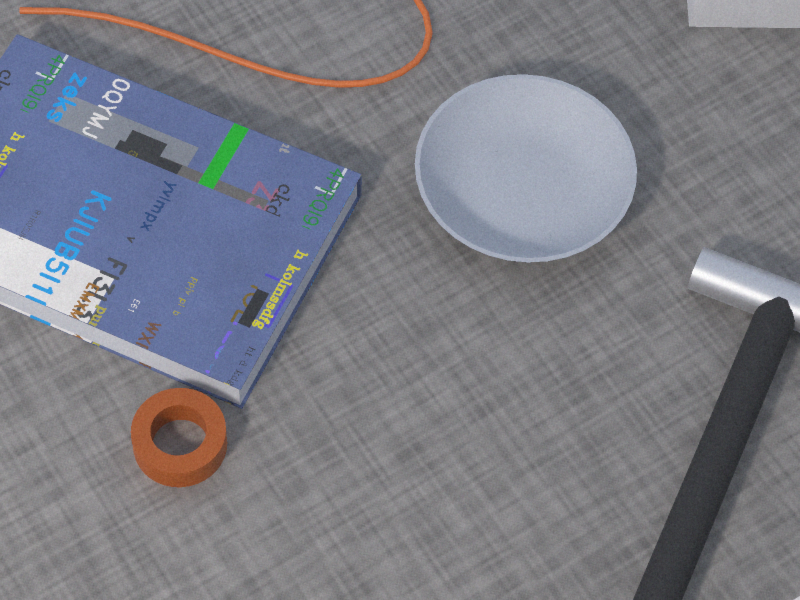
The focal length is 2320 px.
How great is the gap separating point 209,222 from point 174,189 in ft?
0.104

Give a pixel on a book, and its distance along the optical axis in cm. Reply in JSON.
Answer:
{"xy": [156, 221], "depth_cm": 138.5}

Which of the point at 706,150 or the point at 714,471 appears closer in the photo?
the point at 714,471

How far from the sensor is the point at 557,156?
1440mm

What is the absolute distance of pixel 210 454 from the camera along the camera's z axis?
1318mm

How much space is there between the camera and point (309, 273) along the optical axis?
1.388m

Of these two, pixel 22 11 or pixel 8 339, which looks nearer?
pixel 8 339

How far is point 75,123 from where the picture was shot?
1.418 meters

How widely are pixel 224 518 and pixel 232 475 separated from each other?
0.027 meters

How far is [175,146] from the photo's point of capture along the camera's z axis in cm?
141.1

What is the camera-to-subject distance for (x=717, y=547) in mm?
1319

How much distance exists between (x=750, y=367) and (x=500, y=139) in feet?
0.725

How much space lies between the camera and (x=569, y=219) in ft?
4.652

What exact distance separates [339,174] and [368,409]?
5.88 inches

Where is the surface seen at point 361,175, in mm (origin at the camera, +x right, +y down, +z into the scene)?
(-23, -75, 1406)

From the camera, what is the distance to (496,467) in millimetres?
1340

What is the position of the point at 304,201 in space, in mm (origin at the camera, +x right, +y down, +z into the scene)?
(-57, -59, 1395)
